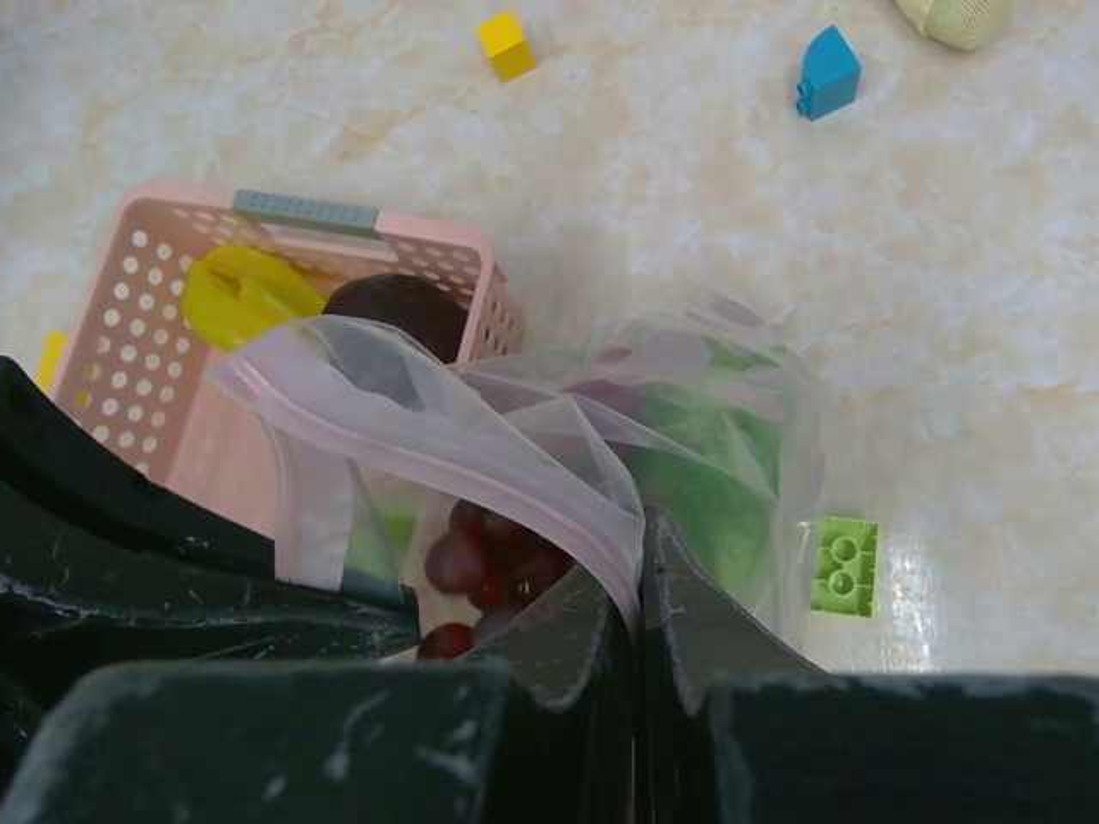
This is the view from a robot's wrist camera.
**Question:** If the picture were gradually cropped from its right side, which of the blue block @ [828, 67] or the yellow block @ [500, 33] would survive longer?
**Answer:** the yellow block

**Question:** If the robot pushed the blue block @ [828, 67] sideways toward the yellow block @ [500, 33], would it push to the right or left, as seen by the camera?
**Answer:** left

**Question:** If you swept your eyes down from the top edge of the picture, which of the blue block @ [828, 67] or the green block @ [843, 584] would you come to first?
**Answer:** the blue block

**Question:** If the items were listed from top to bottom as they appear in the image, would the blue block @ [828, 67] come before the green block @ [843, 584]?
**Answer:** yes

